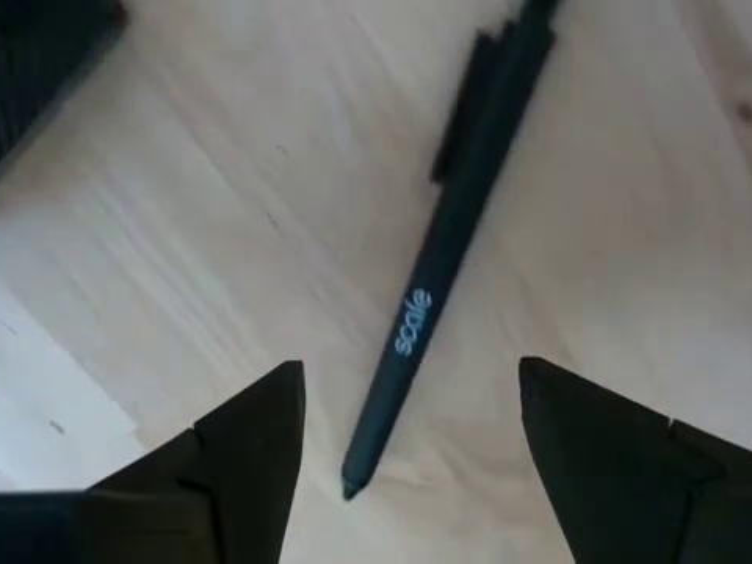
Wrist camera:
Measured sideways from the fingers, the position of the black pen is 0.018 m right.
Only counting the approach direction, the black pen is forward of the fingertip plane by 0.009 m.
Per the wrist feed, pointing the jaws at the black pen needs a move up.
